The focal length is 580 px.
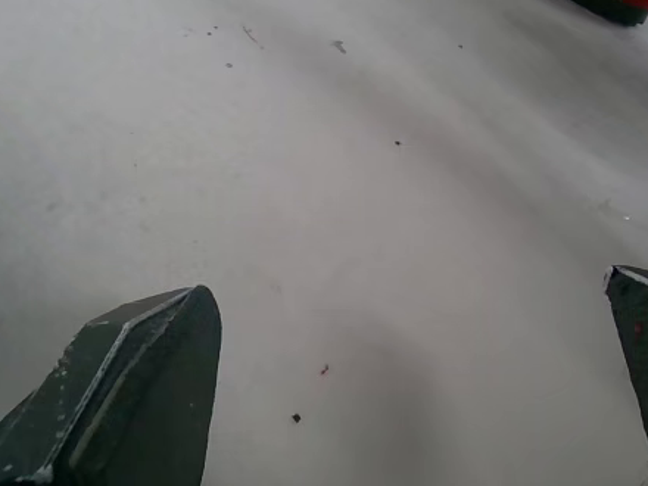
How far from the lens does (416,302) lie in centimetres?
14.7

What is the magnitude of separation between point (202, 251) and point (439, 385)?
0.064 m

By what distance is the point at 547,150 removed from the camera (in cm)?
21.3

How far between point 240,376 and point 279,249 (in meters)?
0.036

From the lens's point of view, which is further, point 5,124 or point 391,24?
point 391,24

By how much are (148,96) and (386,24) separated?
0.110 meters

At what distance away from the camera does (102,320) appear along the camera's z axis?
78mm

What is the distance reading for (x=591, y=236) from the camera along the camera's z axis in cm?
18.8

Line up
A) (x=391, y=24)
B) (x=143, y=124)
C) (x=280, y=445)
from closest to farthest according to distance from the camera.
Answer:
(x=280, y=445) < (x=143, y=124) < (x=391, y=24)

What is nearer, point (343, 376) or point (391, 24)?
point (343, 376)

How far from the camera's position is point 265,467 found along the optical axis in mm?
110

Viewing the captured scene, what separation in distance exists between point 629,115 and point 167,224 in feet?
0.702

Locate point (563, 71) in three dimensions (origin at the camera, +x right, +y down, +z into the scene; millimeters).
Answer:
(109, -78, 262)

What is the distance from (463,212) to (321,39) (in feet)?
0.279

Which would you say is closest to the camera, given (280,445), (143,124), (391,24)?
(280,445)

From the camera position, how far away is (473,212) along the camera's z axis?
176 mm

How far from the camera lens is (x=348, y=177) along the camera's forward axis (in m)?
0.170

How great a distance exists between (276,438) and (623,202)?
0.525ft

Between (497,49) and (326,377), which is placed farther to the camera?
(497,49)

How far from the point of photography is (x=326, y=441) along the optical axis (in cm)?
11.7

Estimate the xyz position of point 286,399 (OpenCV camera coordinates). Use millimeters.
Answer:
(-8, 33, 120)

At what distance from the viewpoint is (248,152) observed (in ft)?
0.538

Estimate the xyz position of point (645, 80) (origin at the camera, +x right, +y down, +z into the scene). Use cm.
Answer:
(16.2, -8.2, 28.6)
